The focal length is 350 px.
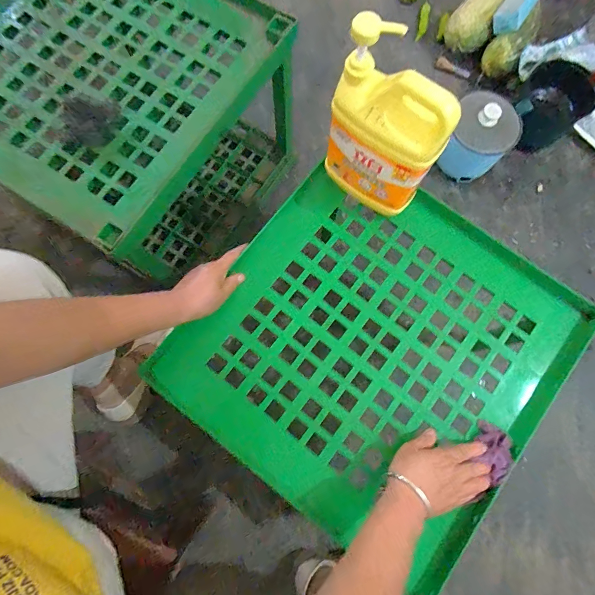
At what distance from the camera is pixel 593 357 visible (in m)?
0.83

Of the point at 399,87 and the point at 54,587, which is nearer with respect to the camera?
the point at 54,587

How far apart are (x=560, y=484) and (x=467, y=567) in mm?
279

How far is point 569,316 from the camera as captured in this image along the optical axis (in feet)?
1.72

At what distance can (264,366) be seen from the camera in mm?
520

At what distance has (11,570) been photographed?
0.740ft

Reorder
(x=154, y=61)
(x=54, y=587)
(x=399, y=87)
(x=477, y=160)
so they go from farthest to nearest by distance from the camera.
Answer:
(x=477, y=160) > (x=154, y=61) > (x=399, y=87) > (x=54, y=587)

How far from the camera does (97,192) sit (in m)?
0.55

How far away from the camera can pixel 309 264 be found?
0.56 m

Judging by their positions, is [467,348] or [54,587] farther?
[467,348]

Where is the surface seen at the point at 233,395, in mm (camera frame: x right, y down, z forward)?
(-94, 144, 511)

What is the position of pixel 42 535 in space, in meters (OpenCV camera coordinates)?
(-0.197, 0.185, 0.271)

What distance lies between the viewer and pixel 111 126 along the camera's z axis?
22.30 inches

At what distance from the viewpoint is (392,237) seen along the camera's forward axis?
0.57 m

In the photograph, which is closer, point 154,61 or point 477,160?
point 154,61

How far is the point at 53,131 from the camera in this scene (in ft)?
1.84

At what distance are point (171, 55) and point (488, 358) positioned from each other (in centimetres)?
71.7

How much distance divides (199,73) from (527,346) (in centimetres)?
69.9

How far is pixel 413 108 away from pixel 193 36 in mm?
460

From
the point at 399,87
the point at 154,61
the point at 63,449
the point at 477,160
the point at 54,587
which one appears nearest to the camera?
the point at 54,587

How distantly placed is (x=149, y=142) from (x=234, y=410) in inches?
17.65

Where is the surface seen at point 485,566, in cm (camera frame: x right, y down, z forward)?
(41.9, 59.9, 75.0)

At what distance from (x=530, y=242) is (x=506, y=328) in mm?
502
